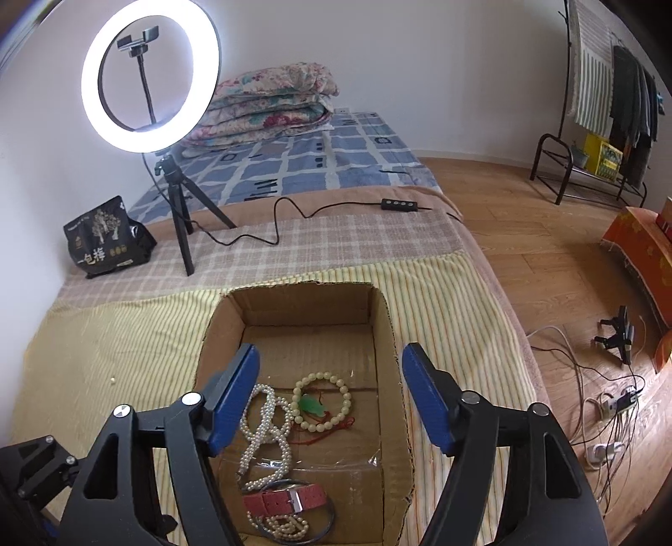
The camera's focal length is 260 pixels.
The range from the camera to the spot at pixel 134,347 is two hundred ninety-two millimetres.
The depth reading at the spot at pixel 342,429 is two hundred thirteen millimetres.
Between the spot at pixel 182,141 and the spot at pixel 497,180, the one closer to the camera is the spot at pixel 182,141.
